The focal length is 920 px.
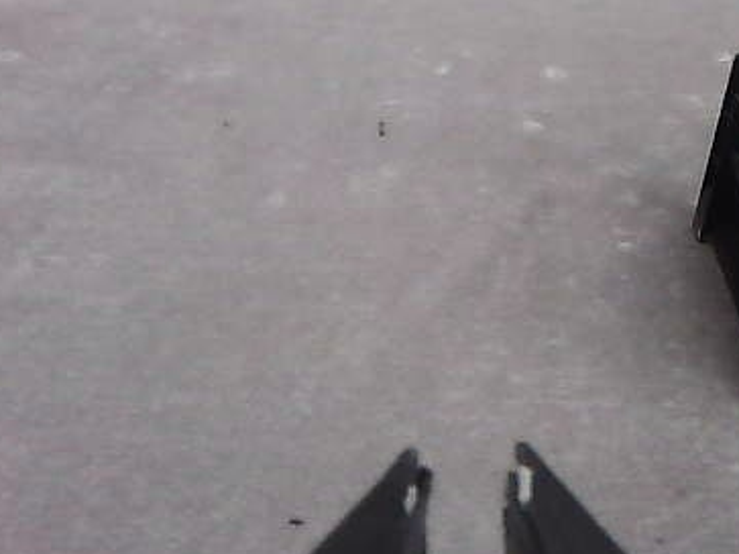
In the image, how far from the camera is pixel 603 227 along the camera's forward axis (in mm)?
390

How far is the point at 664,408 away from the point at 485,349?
0.06 metres

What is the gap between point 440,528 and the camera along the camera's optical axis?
258mm

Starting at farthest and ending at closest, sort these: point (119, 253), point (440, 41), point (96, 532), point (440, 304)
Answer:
point (440, 41)
point (119, 253)
point (440, 304)
point (96, 532)

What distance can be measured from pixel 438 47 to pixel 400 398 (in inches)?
12.48

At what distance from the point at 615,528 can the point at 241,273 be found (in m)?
0.17

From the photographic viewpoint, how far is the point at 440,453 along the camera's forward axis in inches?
11.07

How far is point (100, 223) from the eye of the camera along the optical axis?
1.283 ft

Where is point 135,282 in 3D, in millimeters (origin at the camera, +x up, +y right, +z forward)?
(-2, -86, 356)

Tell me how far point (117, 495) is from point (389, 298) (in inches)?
4.79

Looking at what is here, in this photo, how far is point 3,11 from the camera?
1.950 feet

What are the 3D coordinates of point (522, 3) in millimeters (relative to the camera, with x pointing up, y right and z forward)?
(191, 106, 632)

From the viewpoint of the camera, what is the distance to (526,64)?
1.777 ft

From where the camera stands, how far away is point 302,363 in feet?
1.04

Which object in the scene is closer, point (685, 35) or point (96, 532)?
point (96, 532)

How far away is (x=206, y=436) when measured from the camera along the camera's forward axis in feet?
0.95

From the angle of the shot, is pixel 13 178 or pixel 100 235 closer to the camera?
pixel 100 235

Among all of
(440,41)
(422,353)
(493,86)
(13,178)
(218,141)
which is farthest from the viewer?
(440,41)

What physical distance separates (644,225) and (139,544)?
0.799 ft

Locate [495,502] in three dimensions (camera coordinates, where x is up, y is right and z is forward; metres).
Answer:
(-0.065, 0.036, 0.265)

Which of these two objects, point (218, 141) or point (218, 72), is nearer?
point (218, 141)

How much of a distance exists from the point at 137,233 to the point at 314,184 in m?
0.08

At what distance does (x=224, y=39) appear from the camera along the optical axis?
56.4cm
